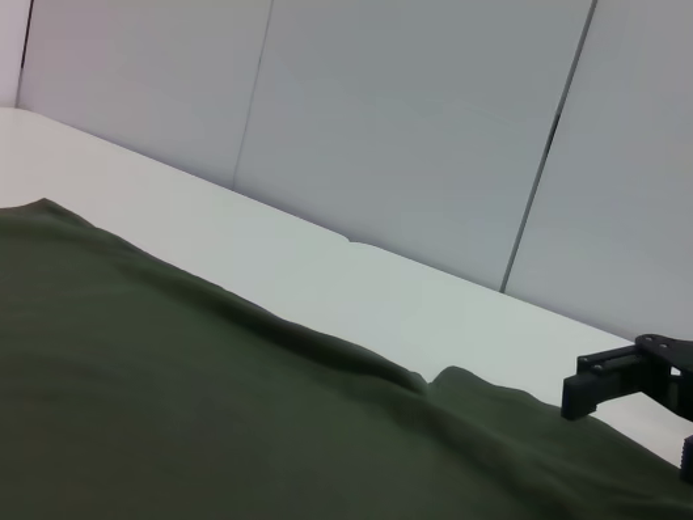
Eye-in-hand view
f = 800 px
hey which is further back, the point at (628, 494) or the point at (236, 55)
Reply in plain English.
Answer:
The point at (236, 55), by depth.
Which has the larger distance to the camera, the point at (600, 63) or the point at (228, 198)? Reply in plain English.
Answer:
That would be the point at (228, 198).
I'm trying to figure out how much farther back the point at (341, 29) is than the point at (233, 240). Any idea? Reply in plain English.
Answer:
Around 0.125 m, I think.
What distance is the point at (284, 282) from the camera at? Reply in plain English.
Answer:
Roughly 0.725 m from the viewpoint.
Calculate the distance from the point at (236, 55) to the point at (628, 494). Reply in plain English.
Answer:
Around 0.736 m, point to point.
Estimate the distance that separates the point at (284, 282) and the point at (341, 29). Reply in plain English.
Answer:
~0.369 m
